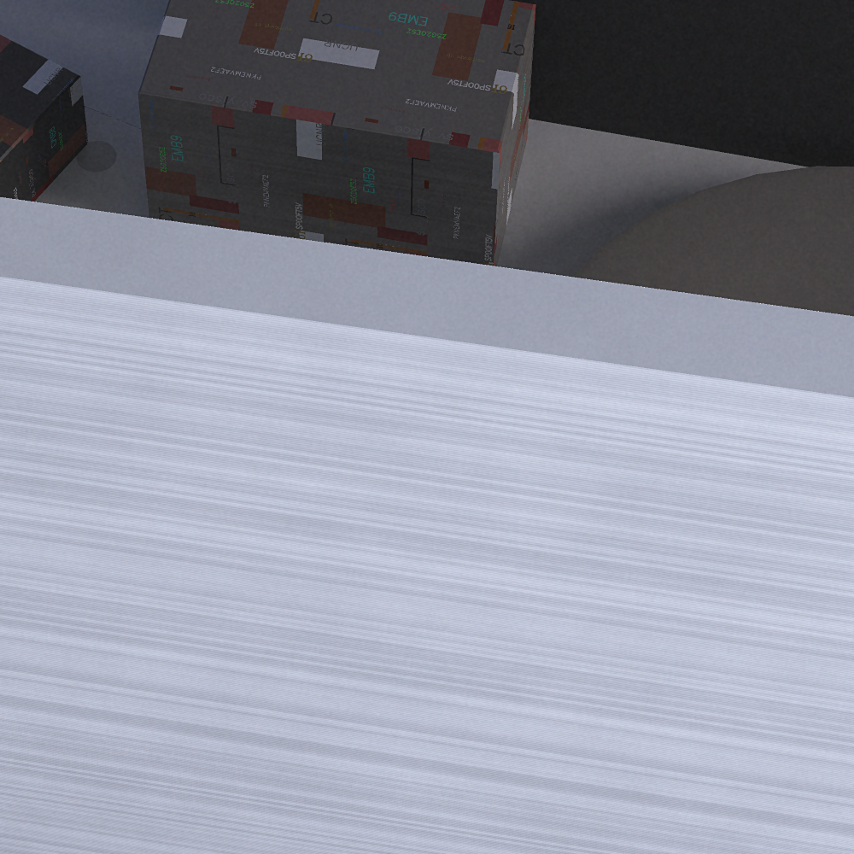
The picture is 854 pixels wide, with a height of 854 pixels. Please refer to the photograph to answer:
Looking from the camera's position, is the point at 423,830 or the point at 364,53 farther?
the point at 364,53

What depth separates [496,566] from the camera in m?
0.70

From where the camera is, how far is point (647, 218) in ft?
3.76

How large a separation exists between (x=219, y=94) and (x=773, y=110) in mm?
210

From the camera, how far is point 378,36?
1126 millimetres

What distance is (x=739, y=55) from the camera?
1151mm

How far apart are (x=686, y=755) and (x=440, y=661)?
0.07 m

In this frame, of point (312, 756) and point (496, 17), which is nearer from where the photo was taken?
point (312, 756)

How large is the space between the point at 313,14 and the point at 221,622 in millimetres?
438

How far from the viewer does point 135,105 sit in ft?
3.95

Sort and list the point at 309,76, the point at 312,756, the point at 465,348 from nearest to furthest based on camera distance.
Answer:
the point at 465,348
the point at 312,756
the point at 309,76

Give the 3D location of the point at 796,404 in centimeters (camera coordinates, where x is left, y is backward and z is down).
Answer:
(-7.3, -63.2, -0.4)

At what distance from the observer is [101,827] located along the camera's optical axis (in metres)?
0.83

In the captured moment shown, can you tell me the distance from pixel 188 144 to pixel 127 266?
490 mm

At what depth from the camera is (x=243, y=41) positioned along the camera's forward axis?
1.12m

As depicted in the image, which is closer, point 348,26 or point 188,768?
point 188,768

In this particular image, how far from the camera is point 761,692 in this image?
724mm

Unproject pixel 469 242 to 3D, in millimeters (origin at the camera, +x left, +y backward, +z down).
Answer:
(-15, -1141, -66)

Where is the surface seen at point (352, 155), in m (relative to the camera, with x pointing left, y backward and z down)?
(0.026, -1.114, -0.095)

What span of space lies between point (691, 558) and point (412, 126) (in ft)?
1.45

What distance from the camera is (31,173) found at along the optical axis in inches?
45.84

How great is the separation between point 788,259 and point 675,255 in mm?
43

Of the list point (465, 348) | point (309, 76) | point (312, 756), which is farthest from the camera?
point (309, 76)
